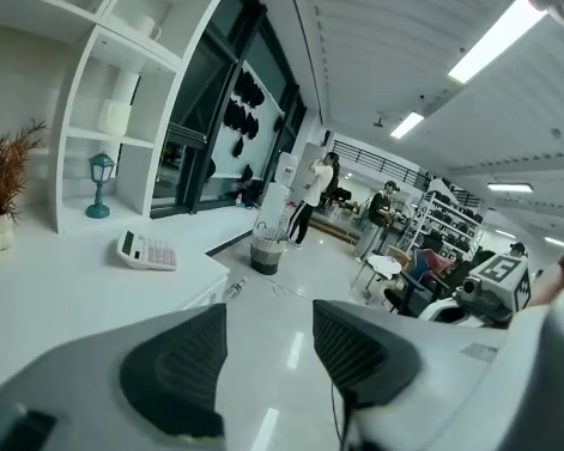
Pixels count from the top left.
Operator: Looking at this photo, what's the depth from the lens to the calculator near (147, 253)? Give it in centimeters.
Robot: approx. 35.9 cm
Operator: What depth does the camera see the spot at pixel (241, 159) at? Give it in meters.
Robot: approx. 2.324 m
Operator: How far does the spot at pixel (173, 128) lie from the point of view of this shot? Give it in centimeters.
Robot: approx. 108.4 cm
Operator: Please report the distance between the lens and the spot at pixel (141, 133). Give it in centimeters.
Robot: approx. 44.8 cm
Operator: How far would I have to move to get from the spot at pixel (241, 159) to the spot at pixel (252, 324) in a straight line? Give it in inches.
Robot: approx. 78.9 in
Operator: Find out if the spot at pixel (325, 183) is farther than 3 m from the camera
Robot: no
